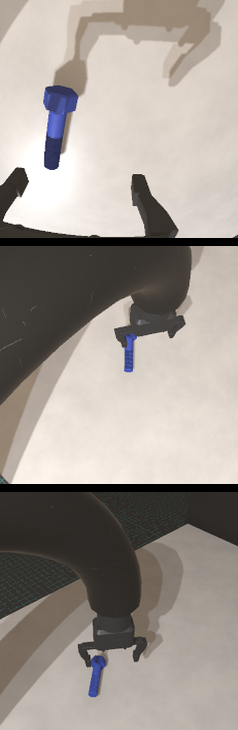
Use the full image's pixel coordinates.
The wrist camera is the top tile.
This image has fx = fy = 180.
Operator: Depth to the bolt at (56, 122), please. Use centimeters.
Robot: 14.2
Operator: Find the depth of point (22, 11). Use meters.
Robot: 0.120
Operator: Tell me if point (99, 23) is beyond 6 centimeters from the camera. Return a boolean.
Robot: True
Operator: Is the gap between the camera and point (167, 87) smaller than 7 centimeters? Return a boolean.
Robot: False
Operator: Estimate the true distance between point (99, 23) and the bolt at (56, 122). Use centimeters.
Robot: 8.9
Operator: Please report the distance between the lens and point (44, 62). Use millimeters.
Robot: 140
